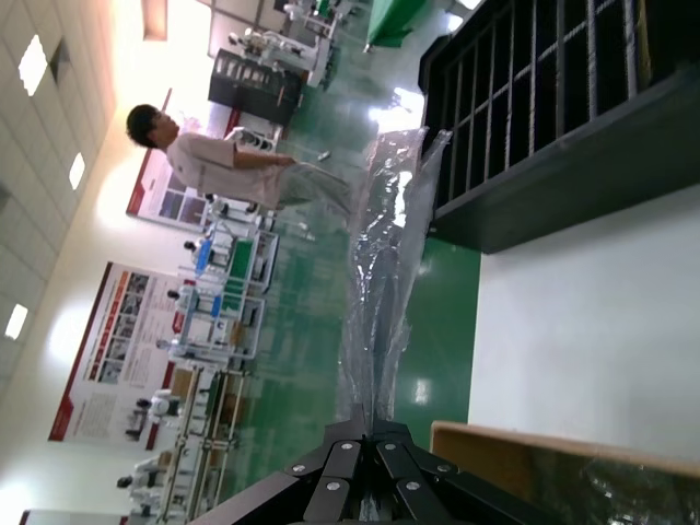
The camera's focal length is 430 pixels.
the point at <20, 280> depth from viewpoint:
19.7 ft
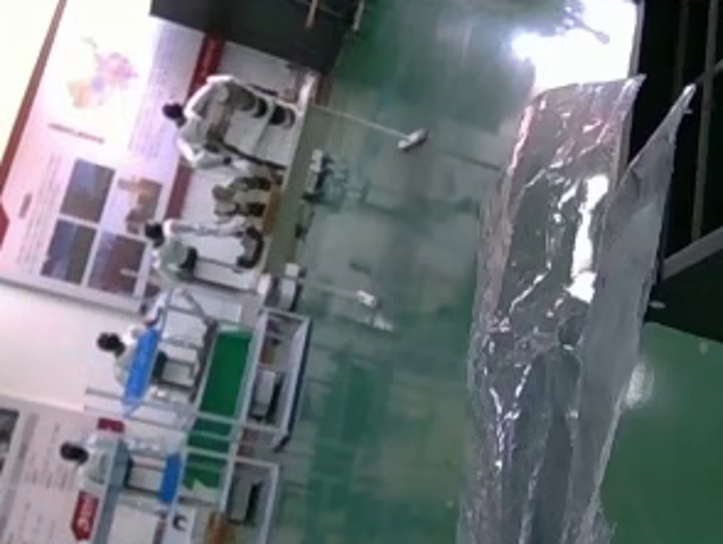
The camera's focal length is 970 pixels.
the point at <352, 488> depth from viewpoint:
16.3 ft
